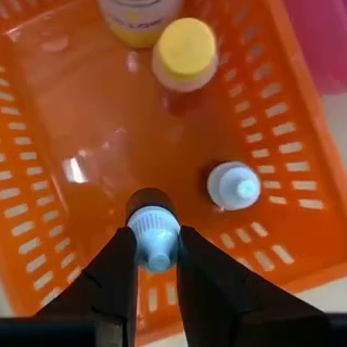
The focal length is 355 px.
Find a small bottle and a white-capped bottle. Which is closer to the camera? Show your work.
Small bottle: pixel (153, 234), depth ≈ 10.1 cm
White-capped bottle: pixel (233, 188), depth ≈ 12.3 cm
Comparison: 10.1 < 12.3
Closer to the camera: small bottle
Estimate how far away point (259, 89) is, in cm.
12.7
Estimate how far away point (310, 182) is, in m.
0.119
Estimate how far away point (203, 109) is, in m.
0.161
